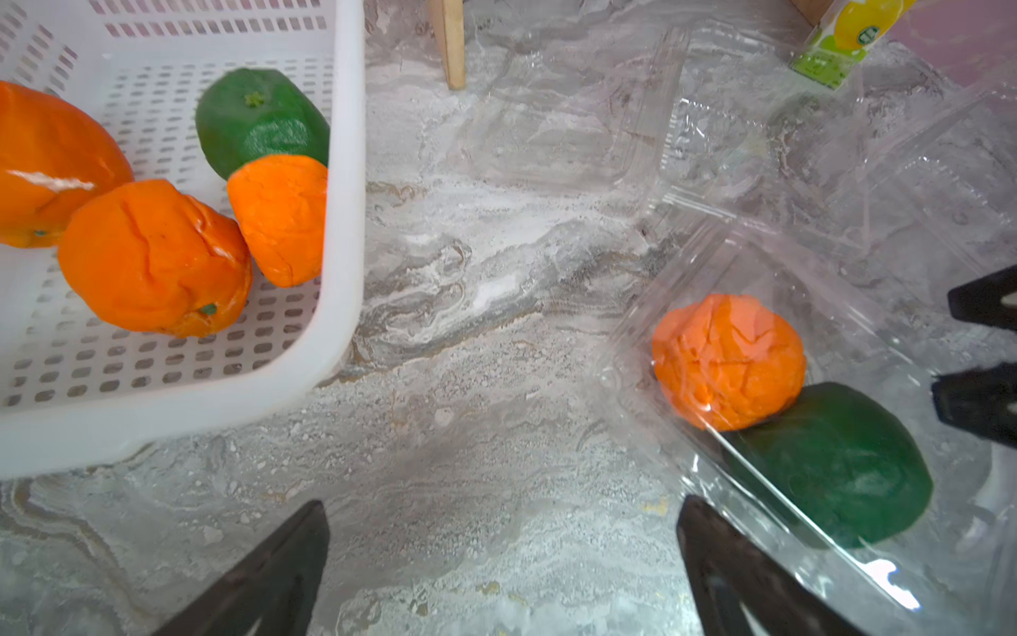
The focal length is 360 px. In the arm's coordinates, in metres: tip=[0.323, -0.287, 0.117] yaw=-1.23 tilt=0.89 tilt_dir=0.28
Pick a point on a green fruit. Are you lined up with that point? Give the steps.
Green fruit: at (256, 117)
Going straight down, the gripper lands at: (489, 498)
Error right in the picture: about -0.135 m
Error up in the picture: about 0.182 m
Picture right, in the arm's axes = (cos(yaw), sin(yaw)) = (cos(-1.23), sin(-1.23)) = (0.334, -0.942)
Picture up, in the arm's axes = (-sin(yaw), cos(yaw)) = (0.942, 0.334)
Move = error right * picture right + error up * picture up = -0.135 * (0.334, -0.942) + 0.182 * (0.942, 0.334) = (0.126, 0.188) m
Goal = tip + move = (0.323, -0.287) + (0.126, 0.188) = (0.449, -0.099) m
Length of the move = sqrt(0.126^2 + 0.188^2) = 0.226 m
Lined up (within 0.02 m)? 0.226 >= 0.02, so no
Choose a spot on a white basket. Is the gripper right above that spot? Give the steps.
White basket: at (157, 45)
Going straight down, the gripper lands at: (489, 498)
Error right in the picture: about -0.270 m
Error up in the picture: about 0.305 m
Picture right, in the arm's axes = (cos(yaw), sin(yaw)) = (cos(-1.23), sin(-1.23)) = (0.334, -0.942)
Picture up, in the arm's axes = (-sin(yaw), cos(yaw)) = (0.942, 0.334)
Move = error right * picture right + error up * picture up = -0.270 * (0.334, -0.942) + 0.305 * (0.942, 0.334) = (0.197, 0.356) m
Goal = tip + move = (0.323, -0.287) + (0.197, 0.356) = (0.520, 0.069) m
Length of the move = sqrt(0.197^2 + 0.356^2) = 0.407 m
Lined up (within 0.02 m)? 0.407 >= 0.02, so no
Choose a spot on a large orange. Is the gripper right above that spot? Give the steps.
Large orange: at (153, 257)
Going straight down, the gripper lands at: (489, 498)
Error right in the picture: about -0.152 m
Error up in the picture: about 0.092 m
Picture right, in the arm's axes = (cos(yaw), sin(yaw)) = (cos(-1.23), sin(-1.23)) = (0.334, -0.942)
Picture up, in the arm's axes = (-sin(yaw), cos(yaw)) = (0.942, 0.334)
Move = error right * picture right + error up * picture up = -0.152 * (0.334, -0.942) + 0.092 * (0.942, 0.334) = (0.036, 0.174) m
Goal = tip + move = (0.323, -0.287) + (0.036, 0.174) = (0.359, -0.113) m
Length of the move = sqrt(0.036^2 + 0.174^2) = 0.178 m
Lined up (within 0.02 m)? 0.178 >= 0.02, so no
